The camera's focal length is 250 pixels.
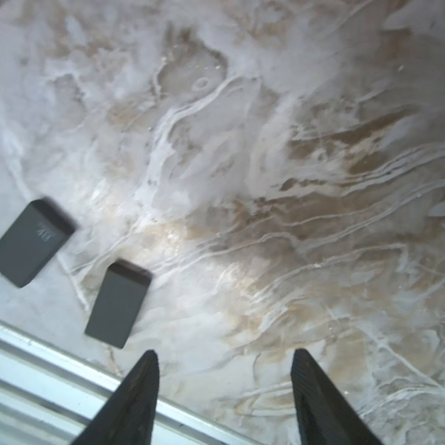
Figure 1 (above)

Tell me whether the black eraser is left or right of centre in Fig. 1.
left
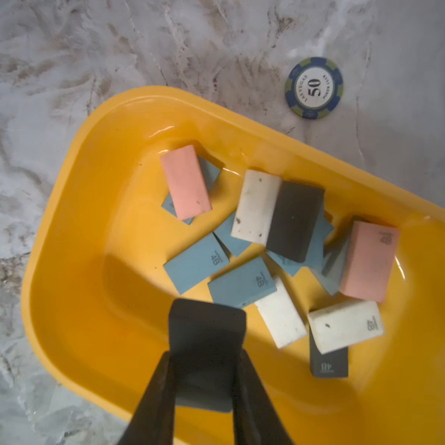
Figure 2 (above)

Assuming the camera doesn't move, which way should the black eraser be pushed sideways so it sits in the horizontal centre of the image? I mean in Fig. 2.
left
